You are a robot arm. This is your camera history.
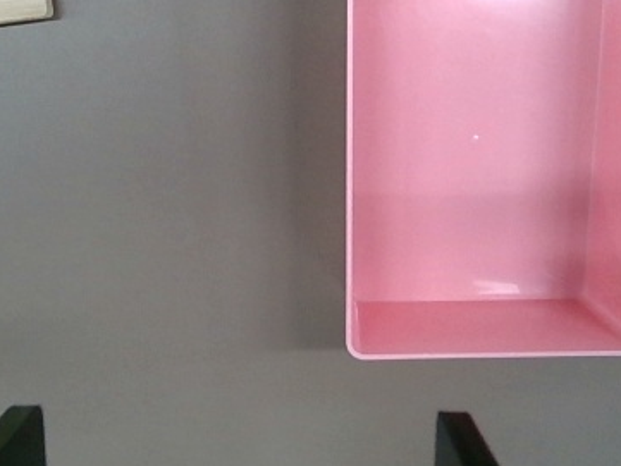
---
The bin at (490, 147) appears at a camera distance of 59.5 centimetres.
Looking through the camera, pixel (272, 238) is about 61.1 centimetres away.
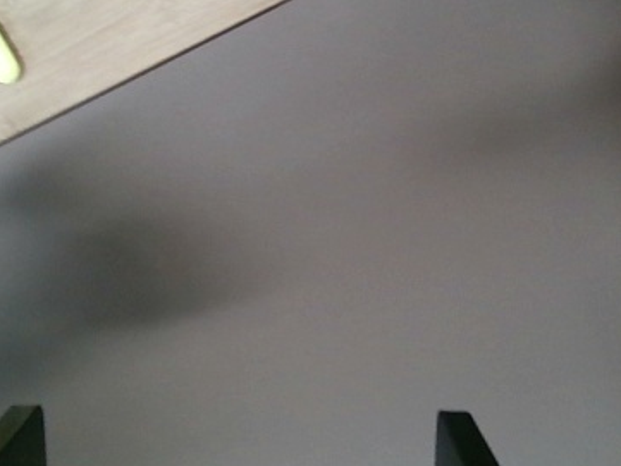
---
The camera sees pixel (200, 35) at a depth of 41.2 centimetres.
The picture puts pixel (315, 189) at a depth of 45.9 centimetres.
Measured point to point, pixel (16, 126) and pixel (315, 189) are 21.7 centimetres apart.
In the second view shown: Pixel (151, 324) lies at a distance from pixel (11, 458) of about 40.3 centimetres.
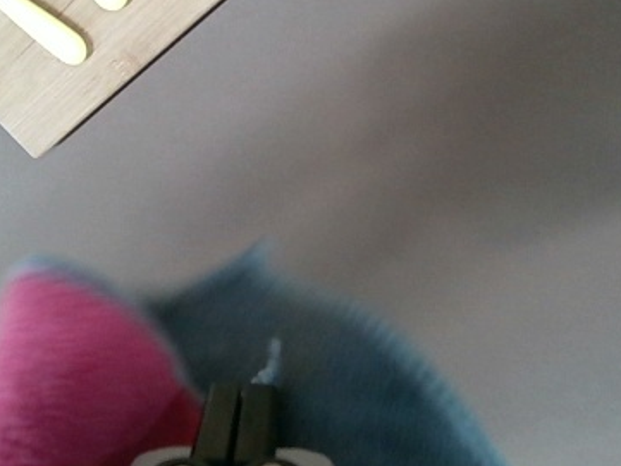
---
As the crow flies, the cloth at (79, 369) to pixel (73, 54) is 27.7 centimetres.
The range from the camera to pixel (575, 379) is 47.0 centimetres.
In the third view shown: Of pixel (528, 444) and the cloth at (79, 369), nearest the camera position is the cloth at (79, 369).
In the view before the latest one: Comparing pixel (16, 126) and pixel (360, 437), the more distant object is pixel (360, 437).
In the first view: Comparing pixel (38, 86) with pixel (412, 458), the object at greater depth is pixel (412, 458).
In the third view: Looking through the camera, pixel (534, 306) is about 44.4 centimetres away.
